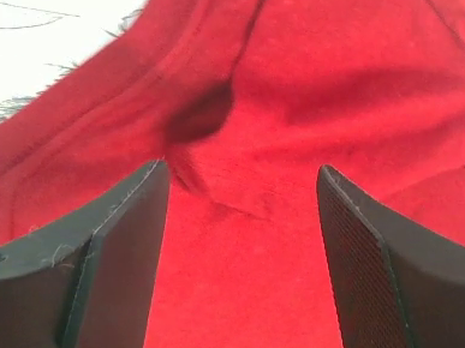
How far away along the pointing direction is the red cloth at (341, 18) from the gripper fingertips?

11.2 cm

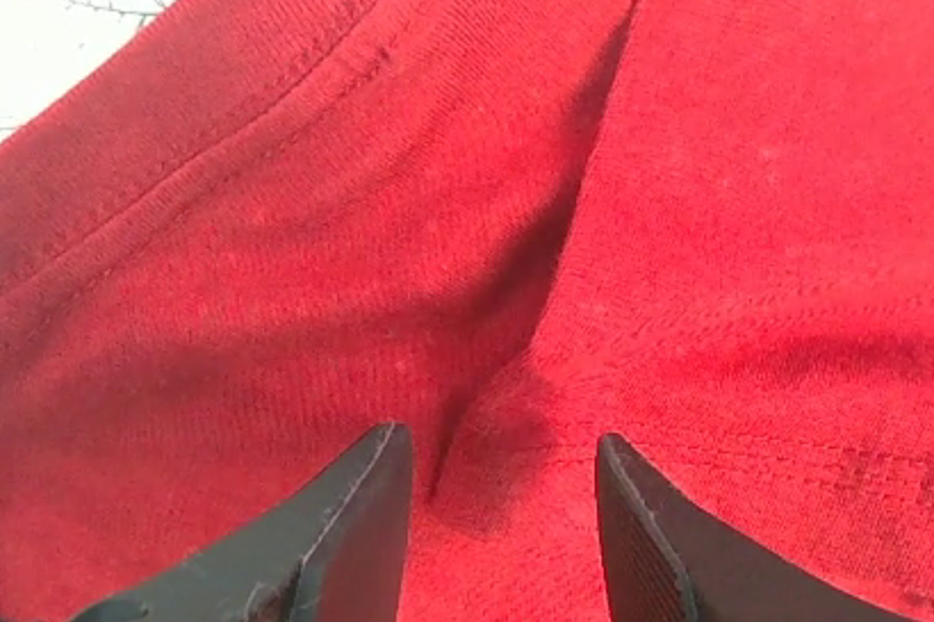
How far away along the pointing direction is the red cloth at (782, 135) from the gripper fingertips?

4.6 cm

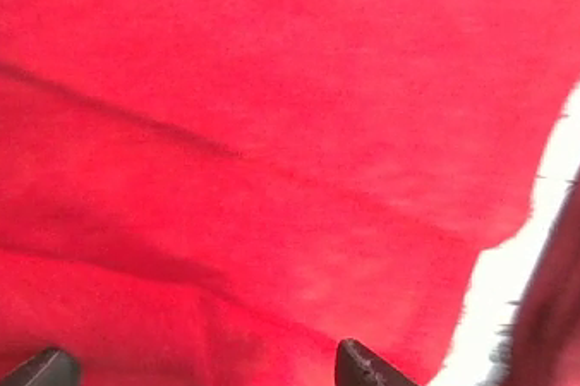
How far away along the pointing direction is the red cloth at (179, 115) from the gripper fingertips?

3.3 cm

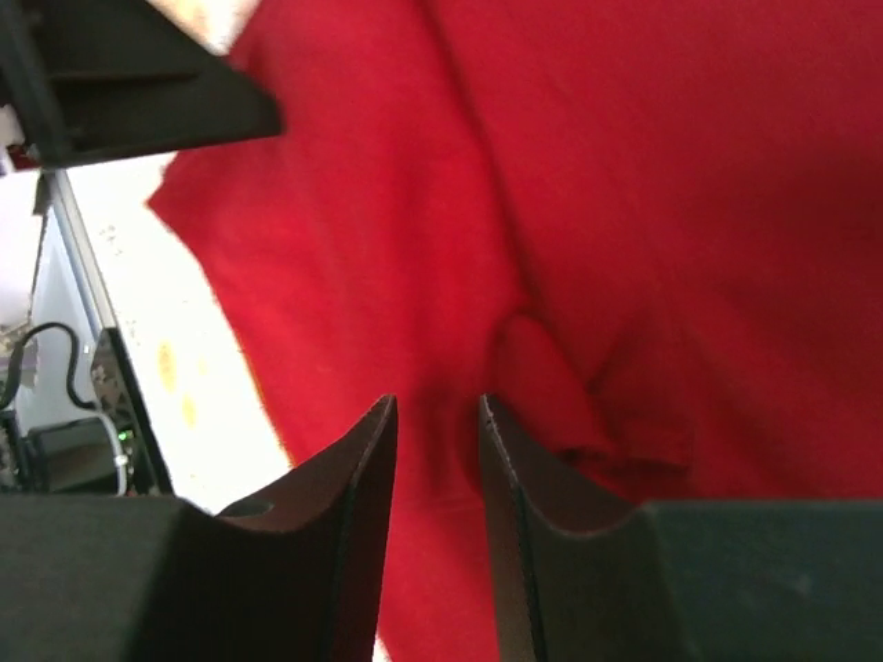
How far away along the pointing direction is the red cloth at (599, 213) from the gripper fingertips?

2.9 cm

